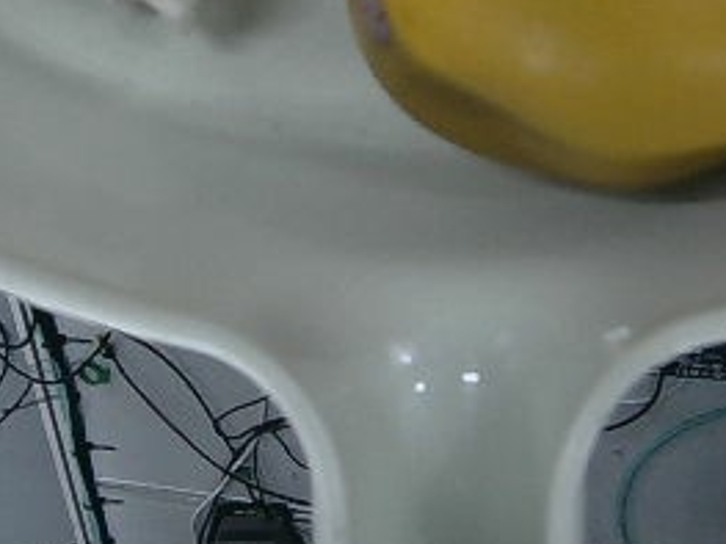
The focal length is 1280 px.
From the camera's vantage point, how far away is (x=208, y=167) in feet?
0.58

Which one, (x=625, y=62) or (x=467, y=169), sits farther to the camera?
(x=467, y=169)

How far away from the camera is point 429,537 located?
0.14m

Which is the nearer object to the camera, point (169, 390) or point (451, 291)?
point (451, 291)

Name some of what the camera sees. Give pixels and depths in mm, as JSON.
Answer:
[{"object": "pale dustpan", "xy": [293, 167], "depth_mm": 179}]

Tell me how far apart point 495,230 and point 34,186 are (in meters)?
0.06

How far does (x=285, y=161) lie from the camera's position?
18.0 centimetres

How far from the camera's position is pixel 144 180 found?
16.9cm

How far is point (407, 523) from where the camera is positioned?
0.14 m

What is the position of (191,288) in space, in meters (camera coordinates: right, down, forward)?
(-0.020, 0.002, 0.150)

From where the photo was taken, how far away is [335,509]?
0.14 m

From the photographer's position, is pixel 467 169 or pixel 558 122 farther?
pixel 467 169

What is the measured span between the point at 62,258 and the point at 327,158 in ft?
0.16

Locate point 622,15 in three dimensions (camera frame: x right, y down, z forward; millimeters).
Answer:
(27, -26, 132)

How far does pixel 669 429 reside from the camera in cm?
157.0

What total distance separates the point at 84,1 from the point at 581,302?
87mm

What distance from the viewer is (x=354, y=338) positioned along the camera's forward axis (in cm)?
15.0

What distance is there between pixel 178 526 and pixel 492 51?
1860 mm
